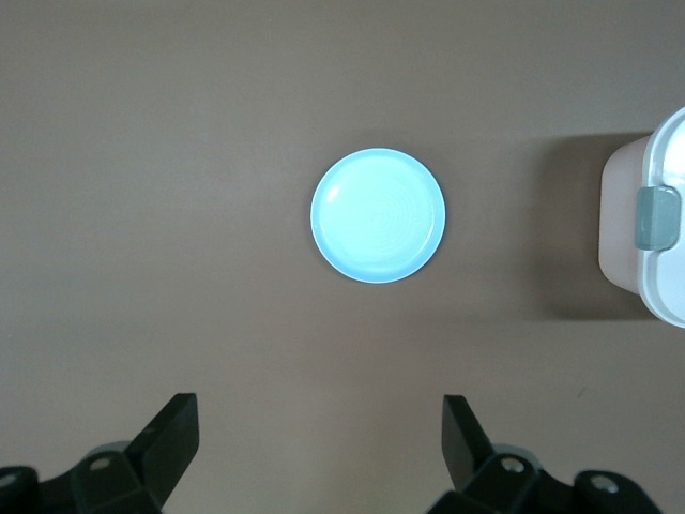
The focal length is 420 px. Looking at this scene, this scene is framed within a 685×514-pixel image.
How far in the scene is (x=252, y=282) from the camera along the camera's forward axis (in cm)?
61.5

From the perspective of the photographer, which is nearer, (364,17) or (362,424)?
(364,17)

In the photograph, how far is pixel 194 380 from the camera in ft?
2.096

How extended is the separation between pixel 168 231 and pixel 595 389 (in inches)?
26.38

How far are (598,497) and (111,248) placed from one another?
67.4 cm

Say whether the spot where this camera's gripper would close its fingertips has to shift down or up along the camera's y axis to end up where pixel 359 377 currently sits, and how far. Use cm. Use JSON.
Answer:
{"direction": "down", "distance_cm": 11.1}

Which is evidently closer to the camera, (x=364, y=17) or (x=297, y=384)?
(x=364, y=17)

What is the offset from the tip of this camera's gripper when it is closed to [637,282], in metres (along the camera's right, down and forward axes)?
(0.326, -0.040, 0.281)

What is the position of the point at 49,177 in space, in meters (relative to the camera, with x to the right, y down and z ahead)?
(-0.443, -0.126, 0.615)

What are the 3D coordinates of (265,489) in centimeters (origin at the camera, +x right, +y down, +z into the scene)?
(-12.7, 36.2, 65.3)

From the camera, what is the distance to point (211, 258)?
2.015 feet

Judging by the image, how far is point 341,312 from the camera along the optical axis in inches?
24.09

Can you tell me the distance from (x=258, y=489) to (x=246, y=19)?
703 mm

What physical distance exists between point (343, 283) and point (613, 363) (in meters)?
0.410

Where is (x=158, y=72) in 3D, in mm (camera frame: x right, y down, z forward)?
(-267, -270, 587)

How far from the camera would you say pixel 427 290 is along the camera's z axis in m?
0.601

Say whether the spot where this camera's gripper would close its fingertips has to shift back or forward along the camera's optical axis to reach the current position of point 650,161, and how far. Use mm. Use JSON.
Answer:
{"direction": "forward", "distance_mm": 257}

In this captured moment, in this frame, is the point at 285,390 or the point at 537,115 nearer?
the point at 537,115

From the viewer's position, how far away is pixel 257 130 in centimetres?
58.8

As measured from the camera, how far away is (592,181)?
1.866 ft

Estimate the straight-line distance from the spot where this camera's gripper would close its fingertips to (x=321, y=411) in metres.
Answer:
0.497

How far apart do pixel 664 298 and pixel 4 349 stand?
0.907 metres

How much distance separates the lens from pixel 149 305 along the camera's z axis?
2.062 feet

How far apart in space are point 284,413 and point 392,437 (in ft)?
0.555

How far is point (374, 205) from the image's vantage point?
0.585m
